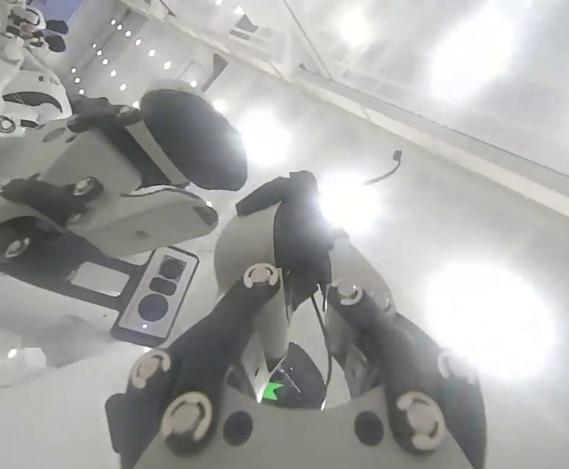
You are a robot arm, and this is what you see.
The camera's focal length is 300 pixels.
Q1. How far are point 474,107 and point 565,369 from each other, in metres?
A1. 2.832m

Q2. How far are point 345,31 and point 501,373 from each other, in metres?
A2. 5.428m

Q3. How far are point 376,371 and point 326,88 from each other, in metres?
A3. 5.623m

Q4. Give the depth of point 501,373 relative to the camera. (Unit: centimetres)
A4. 291.0cm

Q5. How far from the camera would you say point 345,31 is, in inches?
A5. 194.2in

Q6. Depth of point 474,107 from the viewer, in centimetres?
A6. 330.7cm

